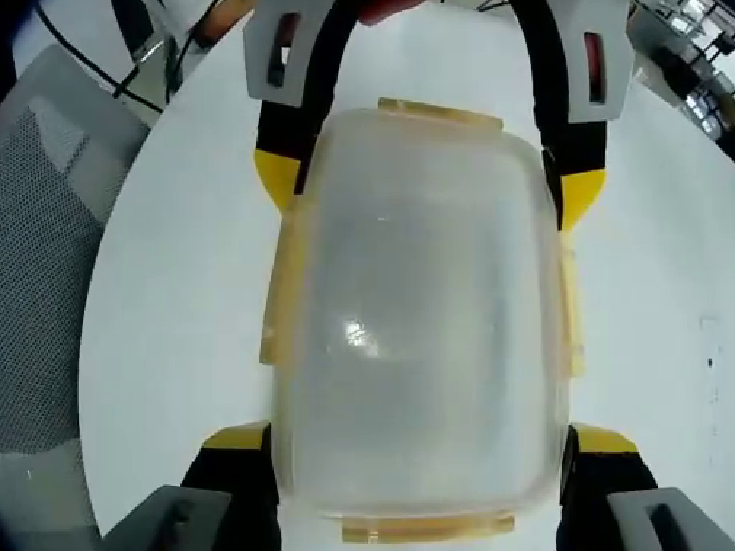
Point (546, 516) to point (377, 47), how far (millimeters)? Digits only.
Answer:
436
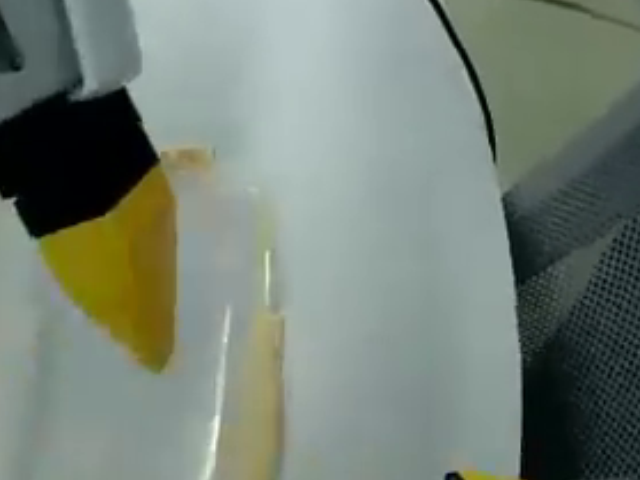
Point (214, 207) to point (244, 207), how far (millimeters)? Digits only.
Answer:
15
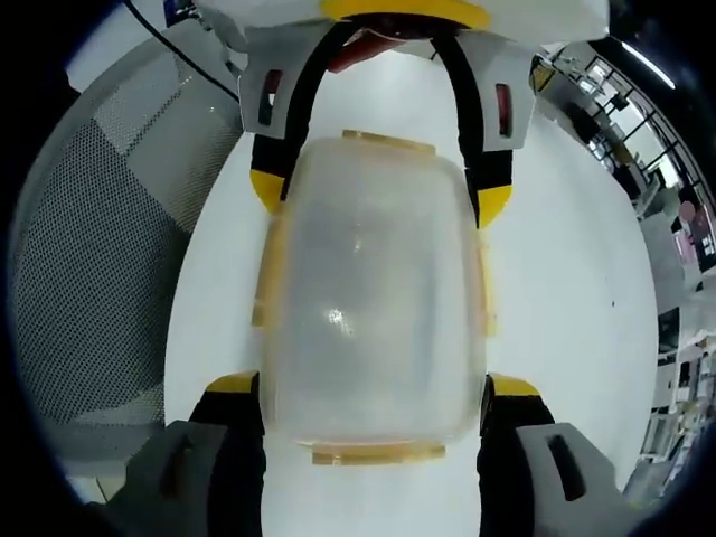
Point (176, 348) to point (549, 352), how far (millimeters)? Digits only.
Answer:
361
